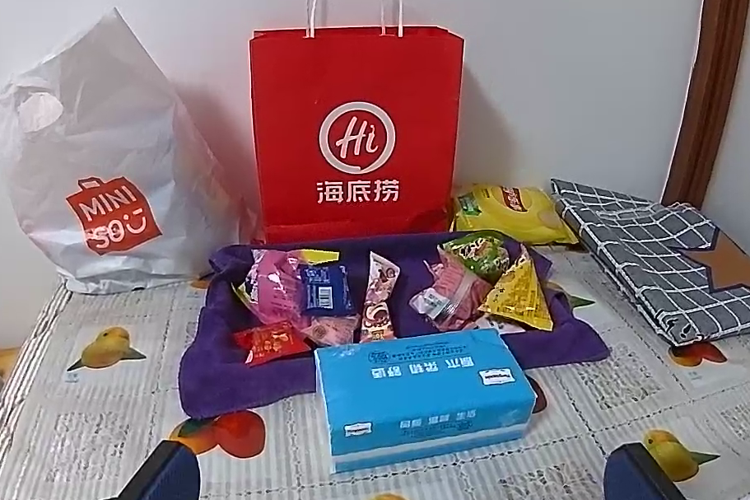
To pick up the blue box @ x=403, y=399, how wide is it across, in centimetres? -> 9.3 cm.
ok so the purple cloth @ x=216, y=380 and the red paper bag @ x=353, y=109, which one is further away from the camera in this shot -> The red paper bag.
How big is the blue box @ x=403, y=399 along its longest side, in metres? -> 0.152 m.
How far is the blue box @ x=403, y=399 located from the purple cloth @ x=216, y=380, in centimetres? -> 15.9 cm.
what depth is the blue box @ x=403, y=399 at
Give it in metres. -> 0.352 m.
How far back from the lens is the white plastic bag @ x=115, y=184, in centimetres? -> 45.6 cm.
